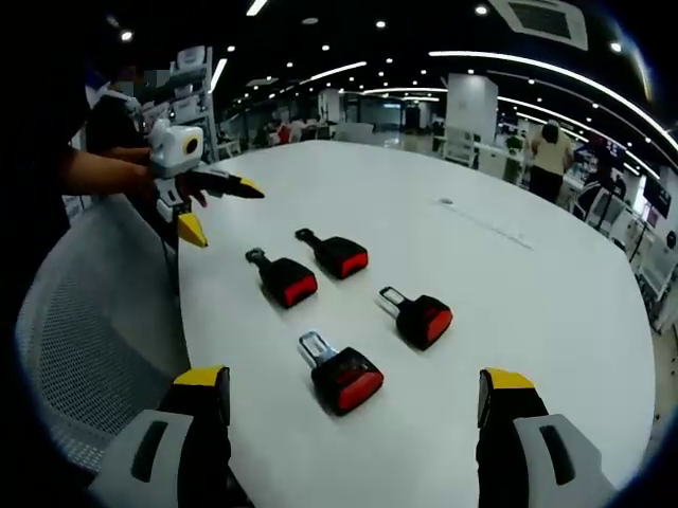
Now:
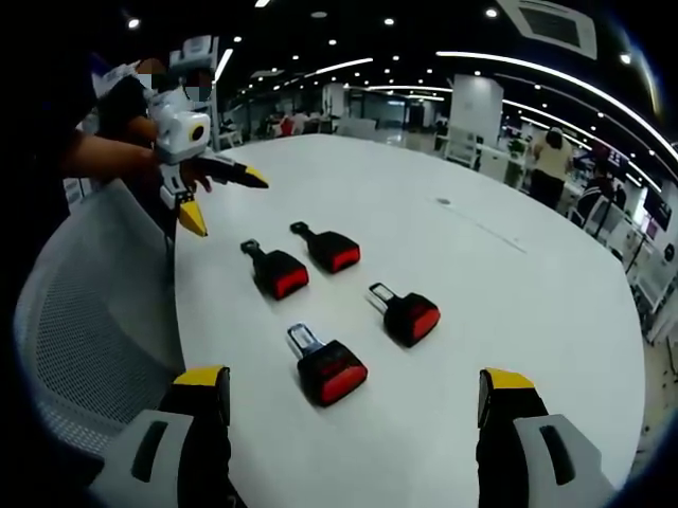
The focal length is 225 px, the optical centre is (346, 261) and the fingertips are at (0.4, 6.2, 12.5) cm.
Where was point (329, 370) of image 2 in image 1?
[344, 378]
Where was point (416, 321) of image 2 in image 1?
[430, 323]
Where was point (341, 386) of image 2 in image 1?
[358, 394]
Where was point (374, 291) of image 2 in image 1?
[385, 295]
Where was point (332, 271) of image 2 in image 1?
[340, 277]
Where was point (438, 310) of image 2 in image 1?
[450, 311]
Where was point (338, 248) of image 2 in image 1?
[346, 253]
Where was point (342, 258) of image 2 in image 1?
[350, 263]
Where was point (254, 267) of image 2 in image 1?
[261, 275]
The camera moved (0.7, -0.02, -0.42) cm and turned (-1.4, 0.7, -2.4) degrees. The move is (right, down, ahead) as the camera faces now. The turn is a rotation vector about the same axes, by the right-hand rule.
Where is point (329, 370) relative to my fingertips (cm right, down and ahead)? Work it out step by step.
Same point in image 1: (344, 378)
Lens distortion: small
With the camera's turn undone = (344, 378) rotated by (1.4, -0.7, 2.4) degrees = (337, 371)
Shift in x = 337 - 329 = 8 px, too small to triangulate
Estimated depth ≈ 17.2 cm
Right of the camera ≈ -1.4 cm
Down from the camera ≈ 9.1 cm
Offset = (right, down, depth) - fingertips = (-1.4, 9.1, 17.2) - (0.4, 6.2, 12.5) = (-1.8, 2.9, 4.7) cm
Between the fingers? no
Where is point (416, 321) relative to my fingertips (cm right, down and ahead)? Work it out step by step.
Same point in image 1: (430, 323)
Lens distortion: small
With the camera's turn undone = (430, 323) rotated by (1.4, -0.7, 2.4) degrees = (424, 320)
Shift in x = 424 - 416 = 8 px, too small to triangulate
Estimated depth ≈ 21.5 cm
Right of the camera ≈ 7.2 cm
Down from the camera ≈ 6.0 cm
Offset = (right, down, depth) - fingertips = (7.2, 6.0, 21.5) - (0.4, 6.2, 12.5) = (6.8, -0.2, 9.0) cm
Between the fingers? no
